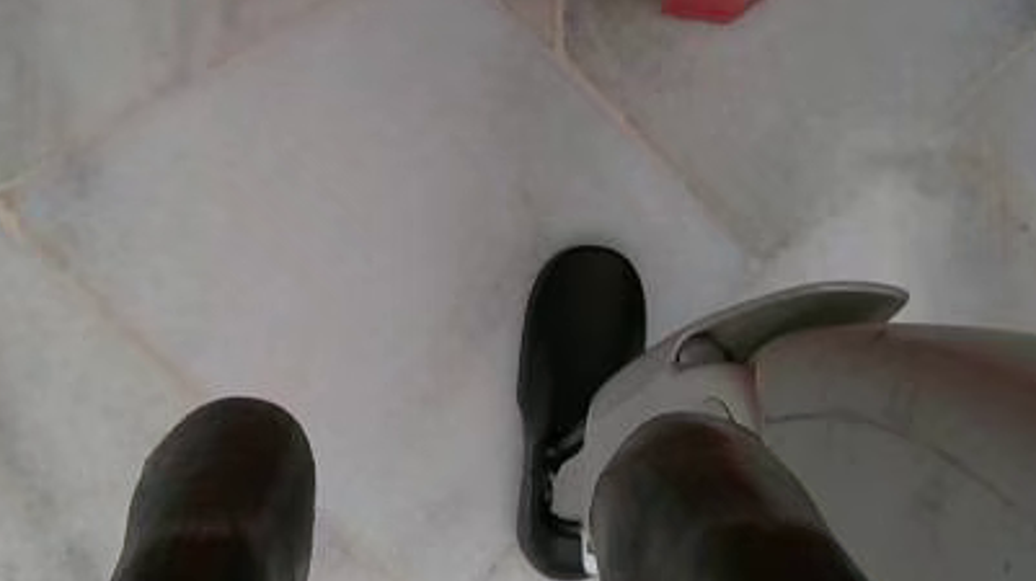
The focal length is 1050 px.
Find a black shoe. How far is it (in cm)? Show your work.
Position in the image: (587, 308)
Endpoints: (557, 576), (594, 248)
Span in the image = √((594 - 557)² + (576 - 248)²) = 330 px
True span ≈ 19.6 cm
Depth = focal length · true span / span in the image = 1050 · 19.6 / 330 = 62.4 cm
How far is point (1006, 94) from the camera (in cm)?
60.3
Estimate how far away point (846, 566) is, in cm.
8.5
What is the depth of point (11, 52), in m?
0.633
